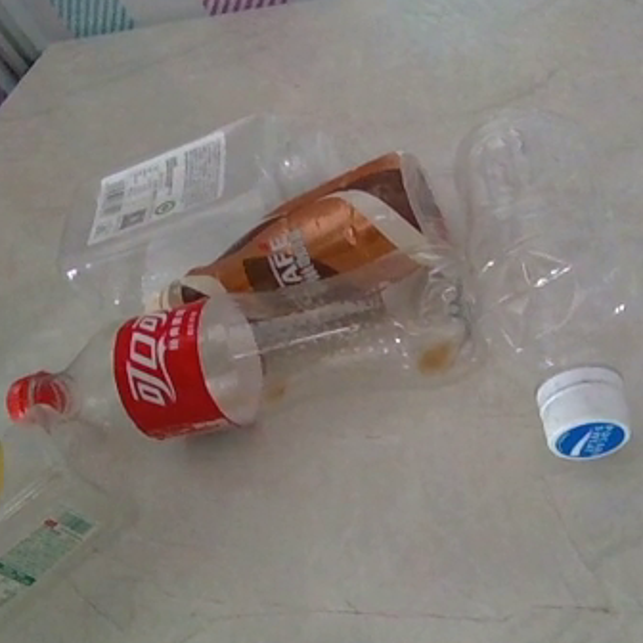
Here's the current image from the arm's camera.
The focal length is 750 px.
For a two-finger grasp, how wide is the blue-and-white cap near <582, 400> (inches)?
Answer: 1.1in.
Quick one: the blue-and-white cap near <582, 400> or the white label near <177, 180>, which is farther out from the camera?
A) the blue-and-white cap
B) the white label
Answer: B) the white label
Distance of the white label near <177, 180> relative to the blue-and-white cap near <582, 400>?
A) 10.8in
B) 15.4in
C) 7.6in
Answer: A) 10.8in
